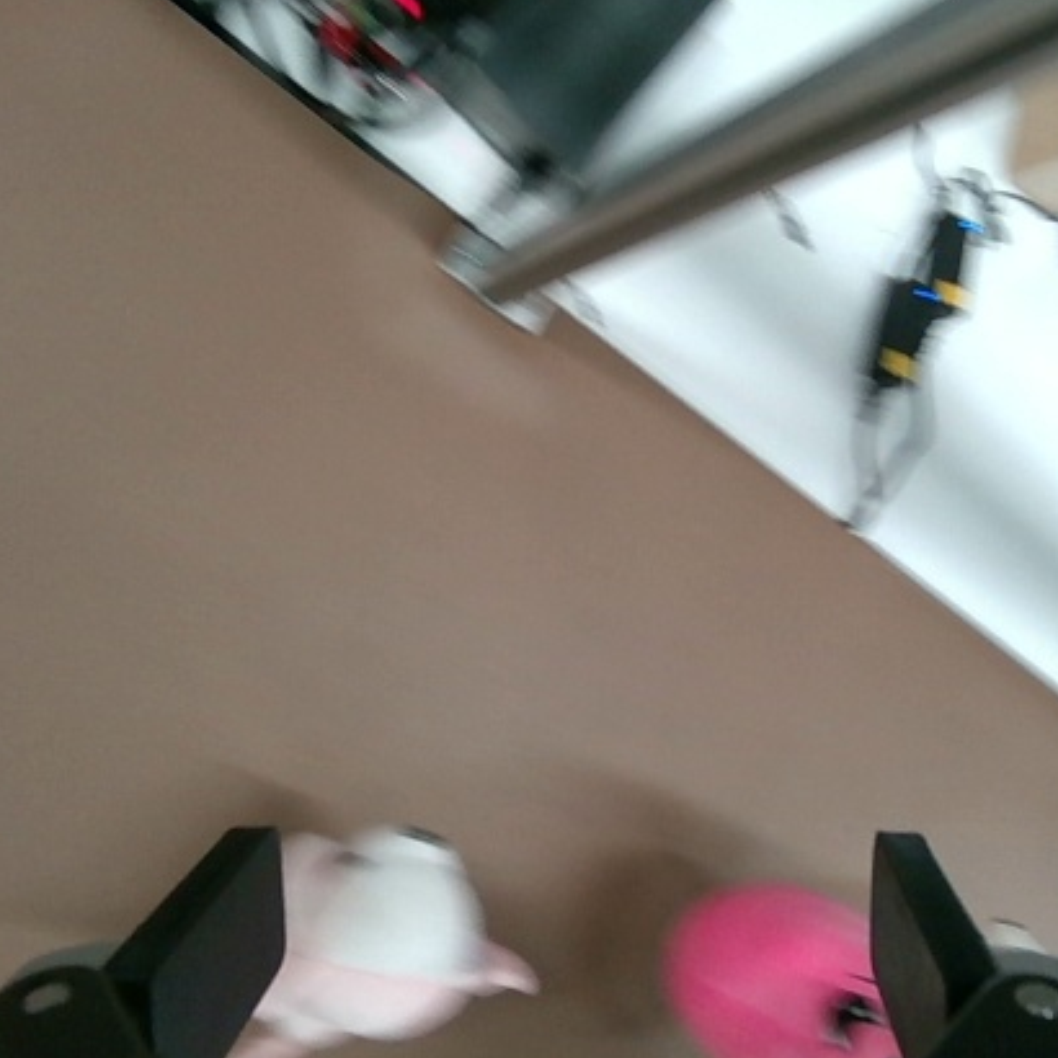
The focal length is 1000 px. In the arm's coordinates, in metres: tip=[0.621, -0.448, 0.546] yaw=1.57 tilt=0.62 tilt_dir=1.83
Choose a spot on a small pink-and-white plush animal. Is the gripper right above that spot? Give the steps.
Small pink-and-white plush animal: at (388, 940)
Going straight down, the gripper lands at: (120, 667)
Error right in the picture ≈ 0.106 m
Error up in the picture ≈ -0.139 m
Picture right, in the arm's axes = (cos(yaw), sin(yaw)) = (cos(1.57), sin(1.57)) = (0.001, 1.000)
Picture up, in the arm's axes = (-sin(yaw), cos(yaw)) = (-1.000, 0.001)
Move = error right × picture right + error up × picture up = 0.106 × (0.001, 1.000) + (-0.139) × (-1.000, 0.001) = (0.139, 0.106) m
Target = tip + move = (0.621, -0.448) + (0.139, 0.106) = (0.760, -0.342) m
Distance to move = √(0.139² + 0.106²) = 0.175 m
Lined up (within 0.02 m)? 0.175 ≥ 0.02, so no
